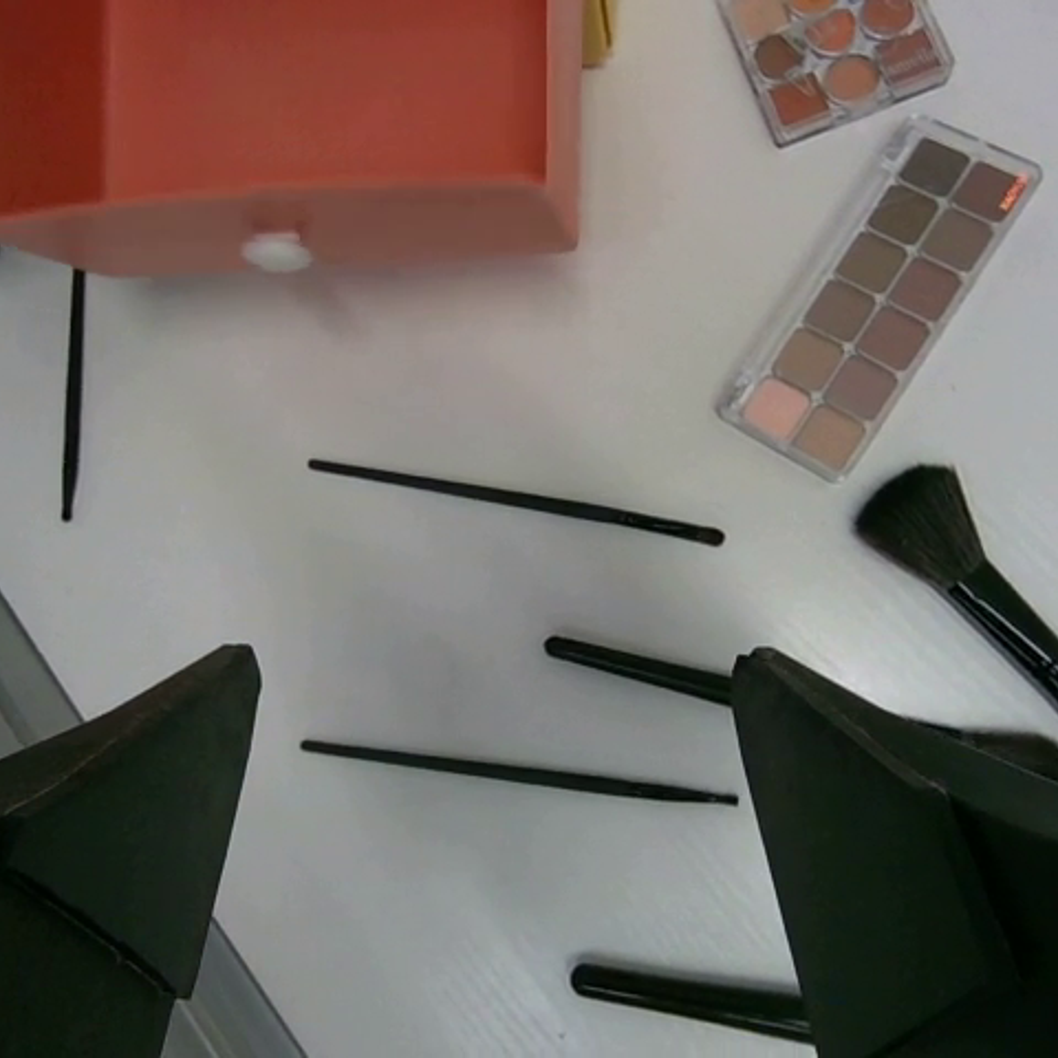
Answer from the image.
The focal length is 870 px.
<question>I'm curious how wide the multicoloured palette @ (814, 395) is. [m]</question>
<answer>0.048 meters</answer>
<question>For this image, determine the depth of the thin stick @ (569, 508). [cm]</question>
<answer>32.6 centimeters</answer>
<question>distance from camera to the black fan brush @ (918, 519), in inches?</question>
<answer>11.4 inches</answer>
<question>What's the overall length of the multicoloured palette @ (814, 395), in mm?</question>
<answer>134 millimeters</answer>
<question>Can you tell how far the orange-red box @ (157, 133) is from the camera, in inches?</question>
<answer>12.7 inches</answer>
